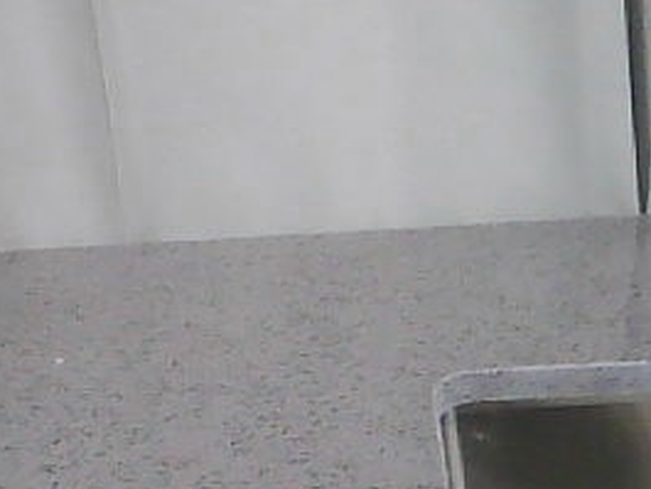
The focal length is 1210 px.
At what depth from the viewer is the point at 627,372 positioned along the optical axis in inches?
19.05

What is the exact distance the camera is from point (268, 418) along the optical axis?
457mm

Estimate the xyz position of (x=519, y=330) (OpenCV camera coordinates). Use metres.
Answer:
(0.084, 0.037, 0.519)

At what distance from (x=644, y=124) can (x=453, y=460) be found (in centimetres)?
29.8

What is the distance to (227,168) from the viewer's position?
2.208ft

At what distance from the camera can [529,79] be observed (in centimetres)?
64.9

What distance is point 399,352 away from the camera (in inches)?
19.85

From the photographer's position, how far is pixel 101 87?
0.657m

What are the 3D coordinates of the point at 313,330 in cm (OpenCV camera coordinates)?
(-0.5, 3.8, 52.9)

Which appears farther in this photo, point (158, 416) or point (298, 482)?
point (158, 416)

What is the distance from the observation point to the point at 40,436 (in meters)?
0.457

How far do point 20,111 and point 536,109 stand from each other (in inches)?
10.98

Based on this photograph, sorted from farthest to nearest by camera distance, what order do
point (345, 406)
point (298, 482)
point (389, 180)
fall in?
point (389, 180) > point (345, 406) > point (298, 482)

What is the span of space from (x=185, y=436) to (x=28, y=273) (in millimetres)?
197

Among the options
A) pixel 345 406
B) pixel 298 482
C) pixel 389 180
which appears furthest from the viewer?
pixel 389 180

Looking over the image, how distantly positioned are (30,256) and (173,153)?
0.099 m

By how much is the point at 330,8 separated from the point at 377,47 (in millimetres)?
32

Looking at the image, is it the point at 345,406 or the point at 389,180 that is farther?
the point at 389,180

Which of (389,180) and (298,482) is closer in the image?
(298,482)

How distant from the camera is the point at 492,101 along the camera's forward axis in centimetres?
65.5

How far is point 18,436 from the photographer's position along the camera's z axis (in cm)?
45.8

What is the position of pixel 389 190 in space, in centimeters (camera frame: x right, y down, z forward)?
(3.6, -3.0, 67.4)

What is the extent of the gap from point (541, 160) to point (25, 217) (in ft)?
0.947
